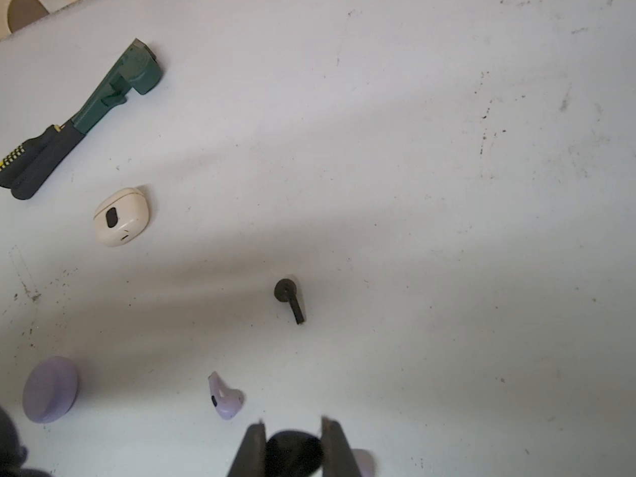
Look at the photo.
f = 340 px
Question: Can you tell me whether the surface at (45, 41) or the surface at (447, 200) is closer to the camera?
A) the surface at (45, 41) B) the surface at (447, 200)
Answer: B

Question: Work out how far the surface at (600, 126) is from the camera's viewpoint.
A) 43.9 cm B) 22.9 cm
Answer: B

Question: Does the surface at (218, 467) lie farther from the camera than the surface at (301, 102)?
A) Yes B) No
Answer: B

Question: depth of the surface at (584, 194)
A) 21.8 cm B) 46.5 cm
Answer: A

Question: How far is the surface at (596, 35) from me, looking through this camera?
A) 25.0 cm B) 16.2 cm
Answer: A

